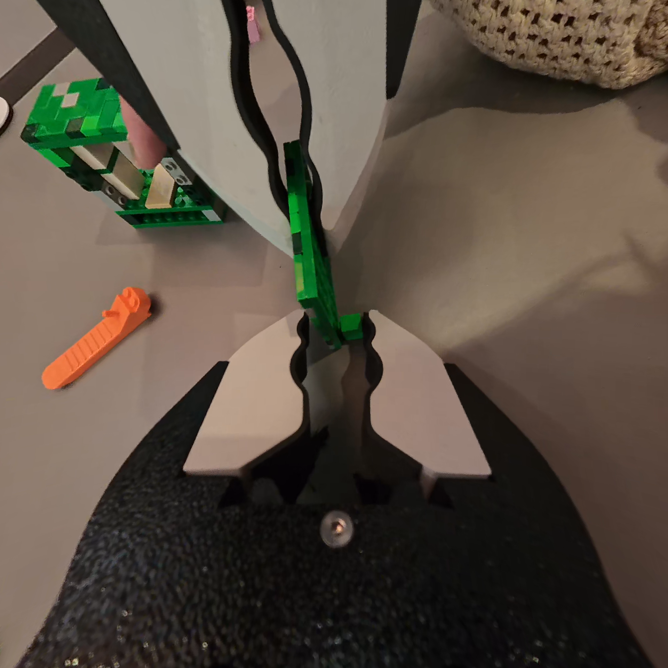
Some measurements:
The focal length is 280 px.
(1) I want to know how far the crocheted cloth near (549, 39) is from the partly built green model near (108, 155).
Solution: approx 24.1 centimetres
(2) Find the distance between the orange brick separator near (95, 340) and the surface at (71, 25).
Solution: It's about 14.3 centimetres.
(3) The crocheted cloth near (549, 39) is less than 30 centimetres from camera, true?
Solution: yes
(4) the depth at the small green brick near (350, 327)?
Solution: 12.9 centimetres from the camera.
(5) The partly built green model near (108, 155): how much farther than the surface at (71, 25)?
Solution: Around 8.9 centimetres deeper.
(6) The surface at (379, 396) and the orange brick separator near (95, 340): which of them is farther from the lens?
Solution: The orange brick separator near (95, 340) sits farther back.
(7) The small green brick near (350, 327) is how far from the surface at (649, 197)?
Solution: Approximately 17.1 centimetres.
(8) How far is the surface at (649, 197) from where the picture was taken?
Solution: Its depth is about 14.5 centimetres.
